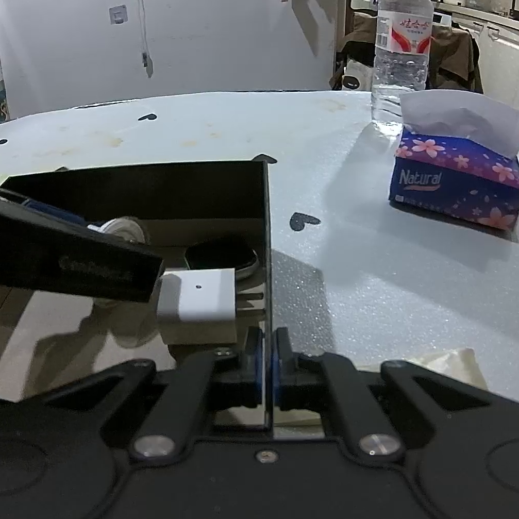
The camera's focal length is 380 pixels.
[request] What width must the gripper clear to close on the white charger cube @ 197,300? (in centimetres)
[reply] 4.1 centimetres
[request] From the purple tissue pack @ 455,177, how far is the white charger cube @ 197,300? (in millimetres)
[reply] 218 millimetres
